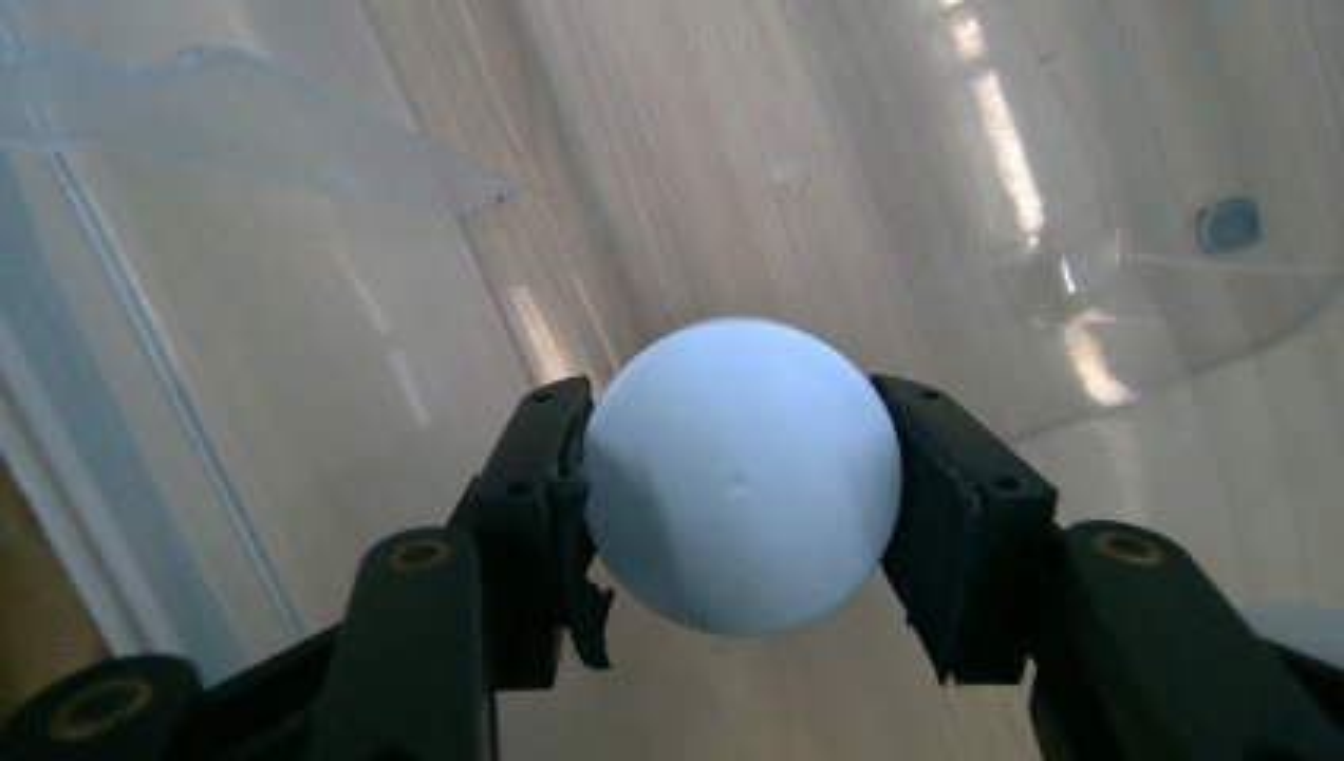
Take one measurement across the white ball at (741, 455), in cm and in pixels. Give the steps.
True size ≈ 4.0 cm
Endpoints: (741, 318), (741, 635)
Size in pixels = 635 - 318 = 317 px
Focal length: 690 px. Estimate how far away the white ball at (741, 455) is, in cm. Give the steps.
Distance = focal length · true size / size in pixels = 690 · 4.0 / 317 = 8.7 cm
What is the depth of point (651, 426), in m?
0.087
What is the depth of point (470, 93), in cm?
14.5
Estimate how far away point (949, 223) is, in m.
0.144
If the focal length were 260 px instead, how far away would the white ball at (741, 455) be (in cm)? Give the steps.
Distance = focal length · true size / size in pixels = 260 · 4.0 / 317 = 3.3 cm
